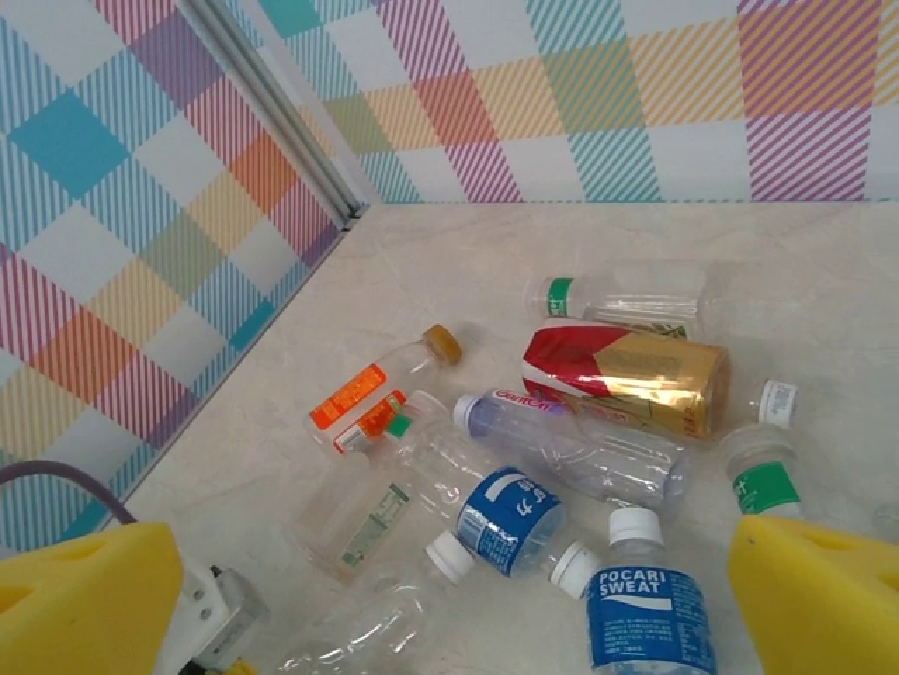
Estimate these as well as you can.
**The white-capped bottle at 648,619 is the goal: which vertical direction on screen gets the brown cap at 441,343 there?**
Down.

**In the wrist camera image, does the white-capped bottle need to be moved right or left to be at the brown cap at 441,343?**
Left.

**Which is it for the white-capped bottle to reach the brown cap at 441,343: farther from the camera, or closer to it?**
Farther.

